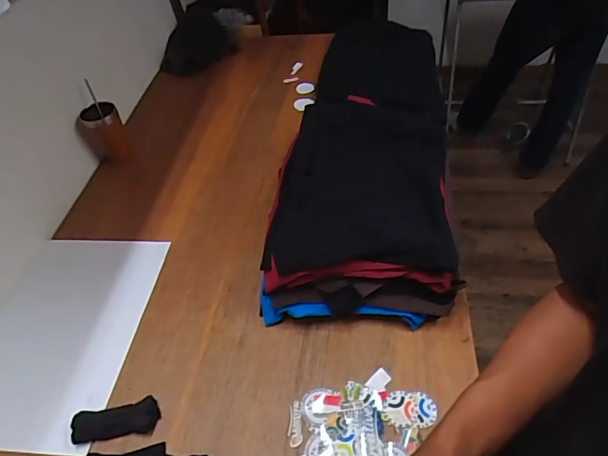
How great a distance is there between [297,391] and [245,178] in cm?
50.4

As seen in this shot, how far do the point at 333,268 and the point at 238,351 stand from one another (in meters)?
0.233

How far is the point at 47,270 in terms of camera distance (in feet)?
3.069

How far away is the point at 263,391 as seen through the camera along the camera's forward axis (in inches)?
28.99

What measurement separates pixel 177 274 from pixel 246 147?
398 millimetres

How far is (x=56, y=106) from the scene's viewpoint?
3.298 feet

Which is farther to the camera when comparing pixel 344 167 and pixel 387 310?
pixel 344 167

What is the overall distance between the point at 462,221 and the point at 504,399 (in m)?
1.638

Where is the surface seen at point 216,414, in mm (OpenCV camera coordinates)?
(-137, 295, 710)

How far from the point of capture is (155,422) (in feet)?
2.387

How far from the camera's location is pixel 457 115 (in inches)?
88.68

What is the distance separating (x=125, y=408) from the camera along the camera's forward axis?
723 mm

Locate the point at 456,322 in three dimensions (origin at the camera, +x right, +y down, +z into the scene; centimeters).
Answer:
(27.5, 16.9, 77.6)

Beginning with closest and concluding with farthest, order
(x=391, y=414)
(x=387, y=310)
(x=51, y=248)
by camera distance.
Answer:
(x=391, y=414)
(x=387, y=310)
(x=51, y=248)

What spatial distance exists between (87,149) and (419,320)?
87.4 centimetres

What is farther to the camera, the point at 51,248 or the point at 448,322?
the point at 51,248

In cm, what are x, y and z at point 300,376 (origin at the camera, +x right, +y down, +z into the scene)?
(-0.5, 25.0, 75.1)

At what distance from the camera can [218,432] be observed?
0.694m

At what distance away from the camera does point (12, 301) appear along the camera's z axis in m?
0.919

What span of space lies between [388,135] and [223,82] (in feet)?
1.827

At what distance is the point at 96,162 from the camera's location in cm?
111.4

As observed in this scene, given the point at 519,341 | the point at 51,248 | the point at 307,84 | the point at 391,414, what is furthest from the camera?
the point at 307,84

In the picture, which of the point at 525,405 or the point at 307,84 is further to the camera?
the point at 307,84
